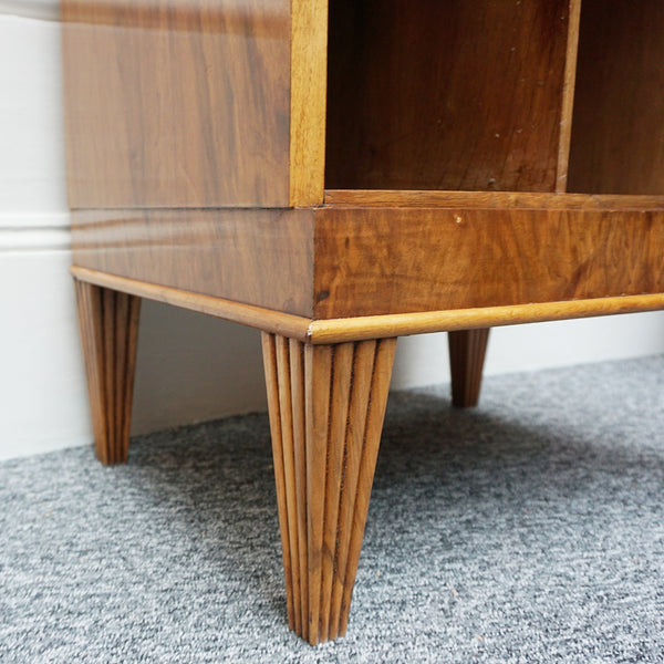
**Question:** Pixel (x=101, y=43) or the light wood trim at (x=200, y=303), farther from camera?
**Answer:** Pixel (x=101, y=43)

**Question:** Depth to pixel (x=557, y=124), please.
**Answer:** Approximately 30.7 inches

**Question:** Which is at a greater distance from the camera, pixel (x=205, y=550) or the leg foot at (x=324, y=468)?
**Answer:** Pixel (x=205, y=550)

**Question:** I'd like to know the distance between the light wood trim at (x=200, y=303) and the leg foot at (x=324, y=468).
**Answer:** Approximately 6.0 inches

